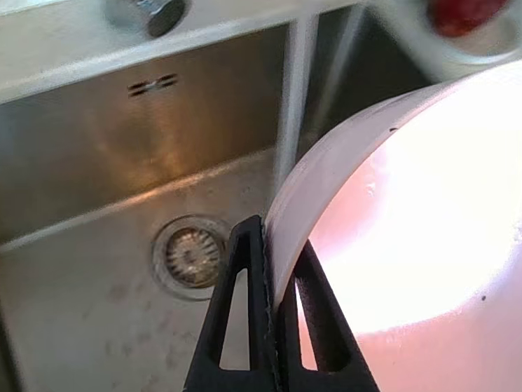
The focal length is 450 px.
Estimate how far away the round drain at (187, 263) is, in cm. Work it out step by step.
Actual size ≈ 11.0 cm
Opposite edges: (184, 298), (193, 215)
Size in the image = √((193 - 184)² + (298 - 215)²) = 83 px
Depth = focal length × actual size / size in the image = 450 × 11.0 / 83 = 59.6 cm
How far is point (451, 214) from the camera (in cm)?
17.7
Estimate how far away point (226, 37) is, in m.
0.445
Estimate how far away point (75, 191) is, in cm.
52.7
